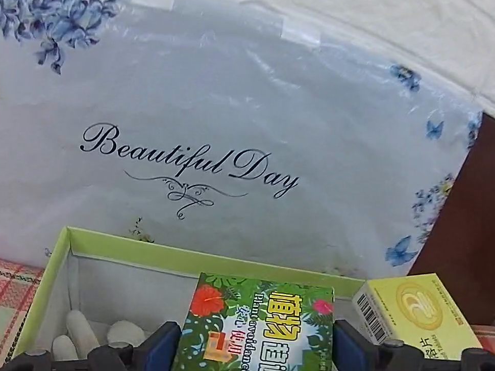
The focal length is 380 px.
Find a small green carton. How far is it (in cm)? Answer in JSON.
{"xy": [254, 351], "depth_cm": 13.3}
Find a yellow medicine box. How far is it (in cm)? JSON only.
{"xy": [413, 310], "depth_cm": 20.6}
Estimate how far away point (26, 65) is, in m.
0.220
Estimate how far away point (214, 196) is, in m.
0.302
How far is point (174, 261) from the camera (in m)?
0.246
